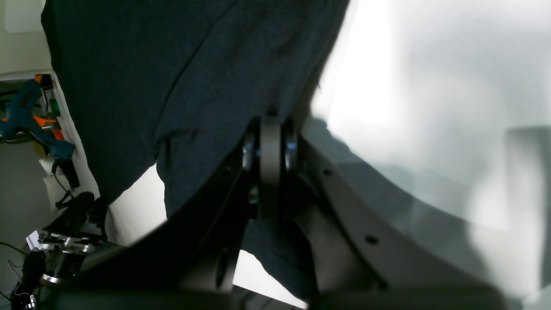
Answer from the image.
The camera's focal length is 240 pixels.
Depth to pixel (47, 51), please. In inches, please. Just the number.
21.4

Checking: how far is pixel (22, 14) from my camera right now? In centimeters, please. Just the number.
52.9

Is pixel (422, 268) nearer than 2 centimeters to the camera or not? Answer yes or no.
No

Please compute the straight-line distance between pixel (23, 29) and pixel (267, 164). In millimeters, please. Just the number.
779

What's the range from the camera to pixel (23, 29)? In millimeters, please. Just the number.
528

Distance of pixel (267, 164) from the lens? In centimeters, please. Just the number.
9.4

